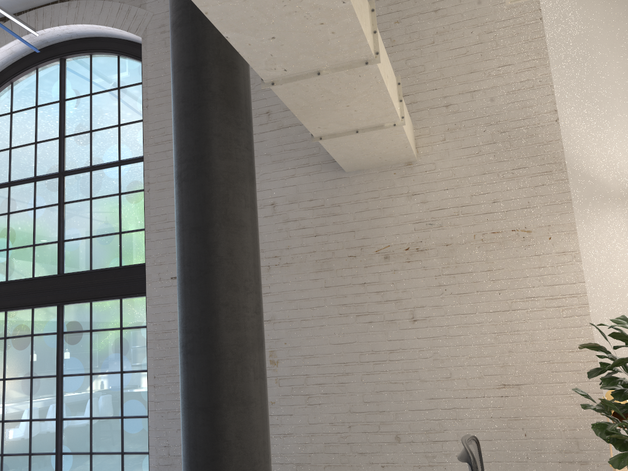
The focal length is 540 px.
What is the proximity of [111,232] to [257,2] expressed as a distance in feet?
12.9

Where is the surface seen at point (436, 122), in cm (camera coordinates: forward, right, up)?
(438, 99, 98)

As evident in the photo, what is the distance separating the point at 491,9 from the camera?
438 cm

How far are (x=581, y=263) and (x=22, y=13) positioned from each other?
6099 mm

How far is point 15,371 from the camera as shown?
566cm

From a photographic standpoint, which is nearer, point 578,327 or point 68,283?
point 578,327

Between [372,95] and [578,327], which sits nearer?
[372,95]

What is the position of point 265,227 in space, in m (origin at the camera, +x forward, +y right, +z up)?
(4.69, -0.42, 0.14)

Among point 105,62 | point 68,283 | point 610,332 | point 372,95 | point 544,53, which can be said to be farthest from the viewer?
point 105,62

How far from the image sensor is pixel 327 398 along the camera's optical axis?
14.1 feet

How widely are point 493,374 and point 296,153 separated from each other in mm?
2392

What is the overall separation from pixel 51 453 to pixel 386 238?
3941mm

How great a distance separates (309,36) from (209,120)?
1111mm

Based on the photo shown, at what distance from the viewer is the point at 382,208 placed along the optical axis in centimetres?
440

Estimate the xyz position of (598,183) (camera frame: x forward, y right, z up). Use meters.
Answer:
(3.95, 2.07, 0.44)

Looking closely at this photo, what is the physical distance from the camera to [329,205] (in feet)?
14.9

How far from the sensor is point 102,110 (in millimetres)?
5825

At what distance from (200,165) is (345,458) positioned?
249cm

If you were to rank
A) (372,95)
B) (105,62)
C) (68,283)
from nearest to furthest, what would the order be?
1. (372,95)
2. (68,283)
3. (105,62)

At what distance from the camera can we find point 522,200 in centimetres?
409

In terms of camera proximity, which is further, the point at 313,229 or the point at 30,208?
the point at 30,208

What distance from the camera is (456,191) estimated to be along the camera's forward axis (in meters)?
4.25

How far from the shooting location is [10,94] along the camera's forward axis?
6263 millimetres
